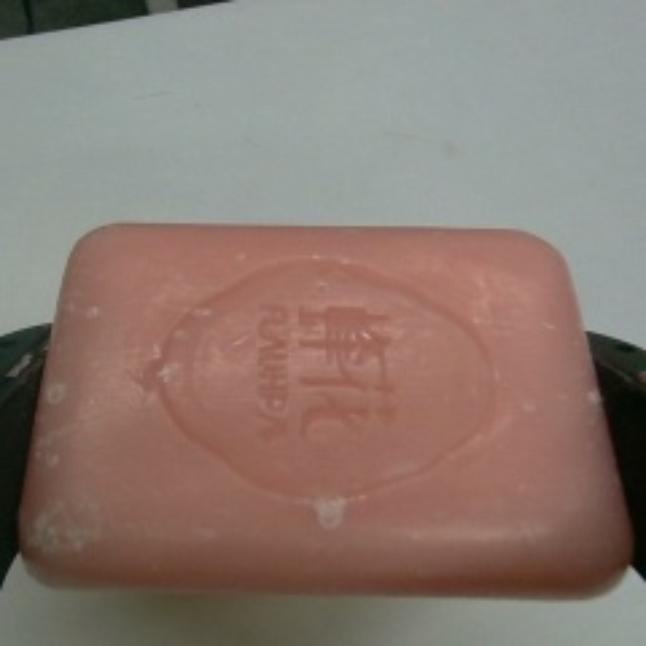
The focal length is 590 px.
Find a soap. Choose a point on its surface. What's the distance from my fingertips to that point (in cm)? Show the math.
Where the fingertips would meet: at (295, 362), depth: about 11.4 cm
Soap: at (321, 405), depth: about 7.5 cm
Ahead = object depth - fingertip depth = 7.5 - 11.4 = -3.9 cm
Right of the fingertips: about 0.0 cm
Down from the fingertips: about 0.3 cm
Total distance = sqrt(ahead^2 + right^2 + down^2) = sqrt((-3.9)^2 + 0.0^2 + 0.3^2) = 3.9 cm
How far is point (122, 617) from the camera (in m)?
0.161
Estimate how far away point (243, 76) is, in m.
0.267
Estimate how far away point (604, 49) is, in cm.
28.2
